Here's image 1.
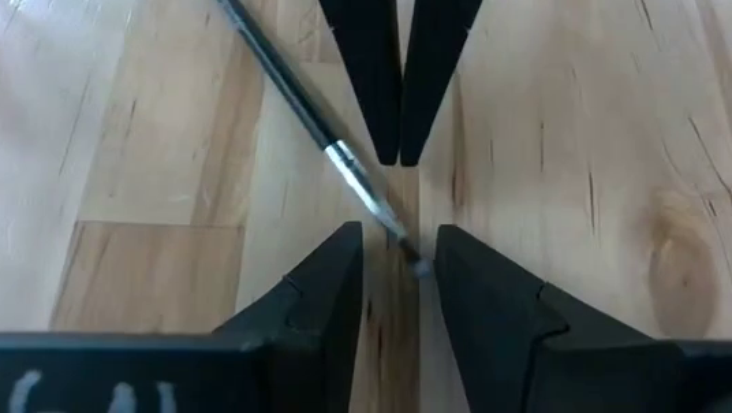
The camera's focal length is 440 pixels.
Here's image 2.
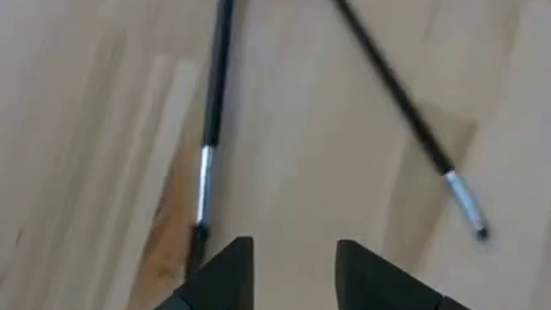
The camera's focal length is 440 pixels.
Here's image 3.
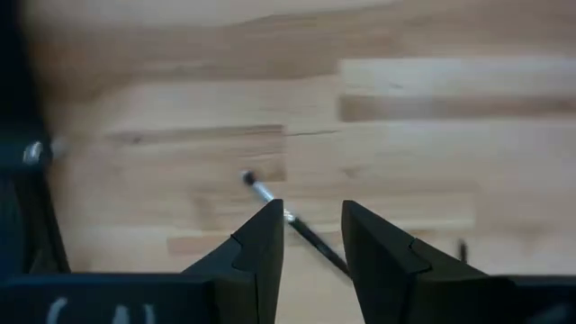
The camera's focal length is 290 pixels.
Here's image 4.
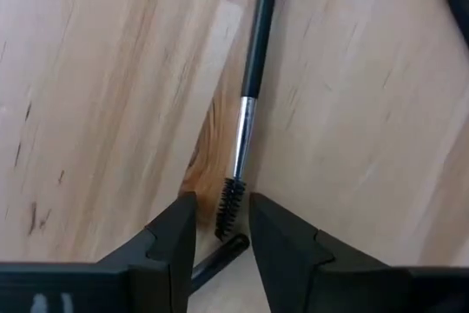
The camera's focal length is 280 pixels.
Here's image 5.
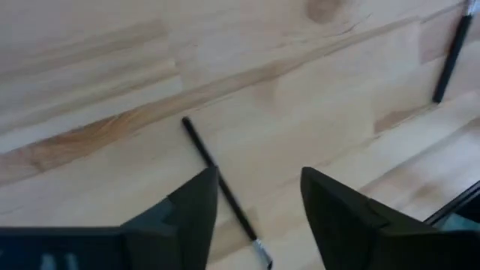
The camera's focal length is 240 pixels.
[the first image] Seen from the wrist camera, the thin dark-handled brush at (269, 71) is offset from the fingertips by 3.8 cm left.
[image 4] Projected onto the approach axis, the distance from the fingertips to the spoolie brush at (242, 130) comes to 0.6 cm.
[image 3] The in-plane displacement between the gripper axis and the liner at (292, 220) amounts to 0.8 cm left and 7.0 cm down.
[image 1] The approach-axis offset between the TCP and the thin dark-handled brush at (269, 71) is 3.2 cm.
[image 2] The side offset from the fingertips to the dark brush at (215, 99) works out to 2.9 cm left.
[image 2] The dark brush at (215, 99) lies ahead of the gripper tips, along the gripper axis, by 8.0 cm.
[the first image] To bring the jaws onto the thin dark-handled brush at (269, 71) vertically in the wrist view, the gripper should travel 3.9 cm up.
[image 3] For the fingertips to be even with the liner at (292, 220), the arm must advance 11.4 cm.
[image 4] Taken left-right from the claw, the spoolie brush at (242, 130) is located 0.5 cm right.
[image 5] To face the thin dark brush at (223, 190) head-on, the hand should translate 2.3 cm left and 3.6 cm down.
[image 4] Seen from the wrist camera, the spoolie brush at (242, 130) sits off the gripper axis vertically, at 2.9 cm up.
